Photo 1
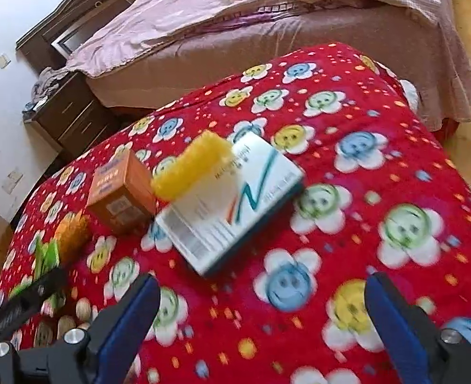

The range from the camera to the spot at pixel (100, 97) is 165.4 centimeters.
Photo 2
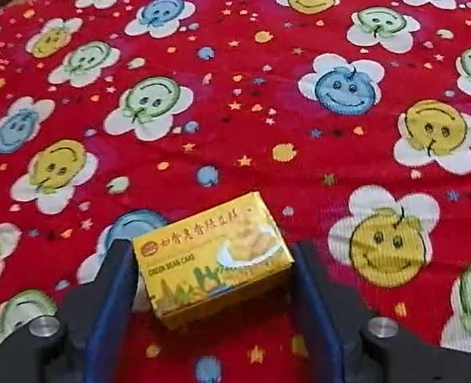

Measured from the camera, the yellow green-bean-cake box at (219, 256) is 11.5 centimeters away.
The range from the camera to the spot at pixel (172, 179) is 15.8 centimeters.
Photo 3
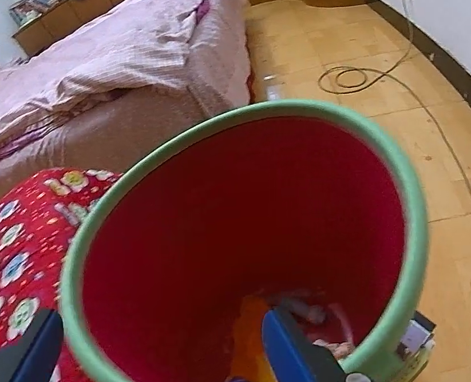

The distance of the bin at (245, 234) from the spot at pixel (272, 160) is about 9.3 centimeters.
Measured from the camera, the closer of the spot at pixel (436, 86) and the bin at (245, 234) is the bin at (245, 234).
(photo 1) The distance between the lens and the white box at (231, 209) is 17.9 centimeters.
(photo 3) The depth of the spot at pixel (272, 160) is 31.1 centimeters.
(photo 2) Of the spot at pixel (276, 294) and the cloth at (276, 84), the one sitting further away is the cloth at (276, 84).
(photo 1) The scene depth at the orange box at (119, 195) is 22.2 centimeters.
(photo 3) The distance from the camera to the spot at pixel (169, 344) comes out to 32.0 centimeters.
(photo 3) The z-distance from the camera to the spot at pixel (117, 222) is 27.9 centimeters.
